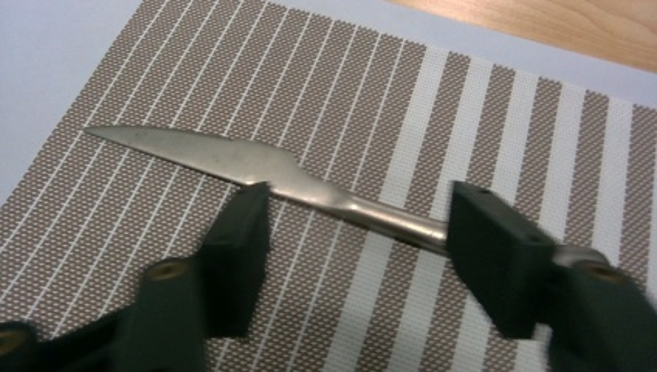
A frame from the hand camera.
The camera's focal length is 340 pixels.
(1) What distance is the striped placemat near (481, 117) from the camera at? Tell me briefly.
Solution: Looks like 6.2 inches.
(2) More than 4 inches between the camera and the table knife near (256, 169)? (yes/no)
Solution: Yes.
(3) Which object has the greater depth, pixel (397, 62) or pixel (298, 307)? Tell me briefly.
Solution: The more distant is pixel (397, 62).
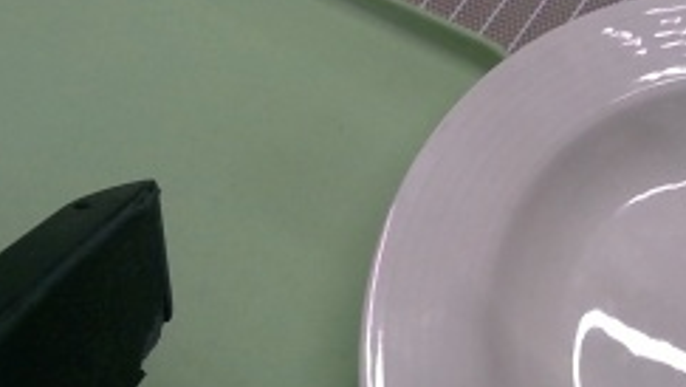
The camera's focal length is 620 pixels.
(4) What distance is pixel (526, 312) from the camera at? Tell me briefly.
Solution: Looks like 6.6 inches.
(5) More than 5 inches between the camera and the tray near (91, 38)? (yes/no)
Solution: Yes.
(6) Which object has the greater depth, pixel (481, 357) or pixel (162, 151)? Tell me briefly.
Solution: The more distant is pixel (162, 151).
